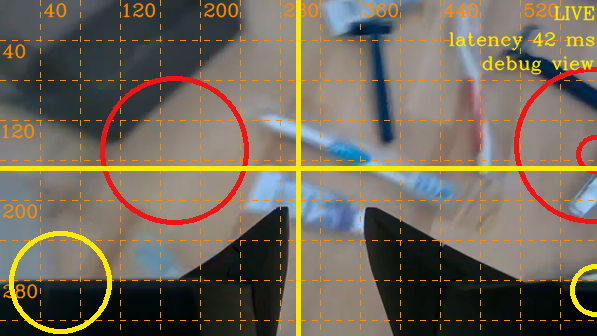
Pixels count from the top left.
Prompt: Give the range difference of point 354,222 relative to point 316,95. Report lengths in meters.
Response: -0.039 metres

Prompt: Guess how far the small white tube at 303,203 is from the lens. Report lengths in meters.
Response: 0.229 metres

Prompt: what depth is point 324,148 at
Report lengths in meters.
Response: 0.242 metres

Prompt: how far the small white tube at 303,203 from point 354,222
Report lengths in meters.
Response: 0.041 metres

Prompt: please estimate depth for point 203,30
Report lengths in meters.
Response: 0.237 metres

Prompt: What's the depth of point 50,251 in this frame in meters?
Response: 0.222 metres

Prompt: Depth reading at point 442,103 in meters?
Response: 0.259 metres

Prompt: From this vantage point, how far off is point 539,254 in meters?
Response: 0.223 metres

